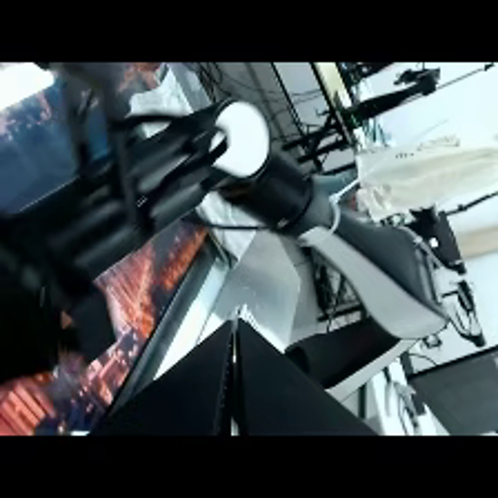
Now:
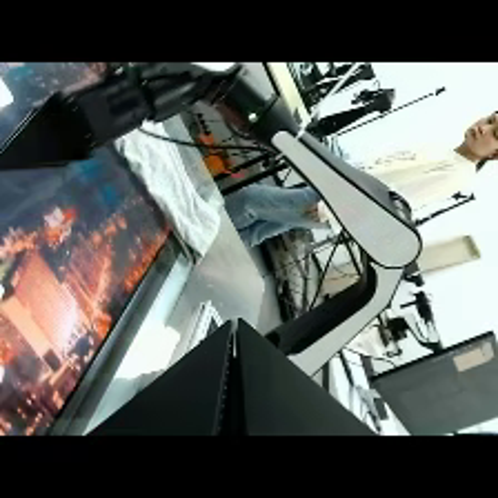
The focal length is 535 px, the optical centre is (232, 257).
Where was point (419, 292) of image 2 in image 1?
[461, 281]
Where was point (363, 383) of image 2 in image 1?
[401, 379]
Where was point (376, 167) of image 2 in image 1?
[418, 154]
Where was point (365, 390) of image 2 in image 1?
[403, 386]
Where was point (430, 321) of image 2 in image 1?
[472, 312]
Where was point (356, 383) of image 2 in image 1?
[394, 379]
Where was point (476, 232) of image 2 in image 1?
out of view
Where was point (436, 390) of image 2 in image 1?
[475, 388]
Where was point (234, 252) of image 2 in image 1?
[271, 251]
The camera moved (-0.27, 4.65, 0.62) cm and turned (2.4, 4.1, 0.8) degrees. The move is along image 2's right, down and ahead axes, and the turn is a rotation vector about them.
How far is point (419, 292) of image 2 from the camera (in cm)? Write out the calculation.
Same point in image 1: (461, 281)
Lens distortion: small
With the camera's turn undone = (461, 281) rotated by (-2.4, -4.1, -0.8) degrees = (418, 300)
Disparity in y = 300 - 292 = 8 px, too small to triangulate
Depth ≈ 319.3 cm
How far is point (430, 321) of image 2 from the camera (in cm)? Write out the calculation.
Same point in image 1: (472, 312)
Lens distortion: small
With the camera's turn undone = (472, 312) rotated by (-2.4, -4.1, -0.8) degrees = (429, 330)
Disparity in y = 330 - 321 = 9 px, too small to triangulate
Depth ≈ 303.2 cm
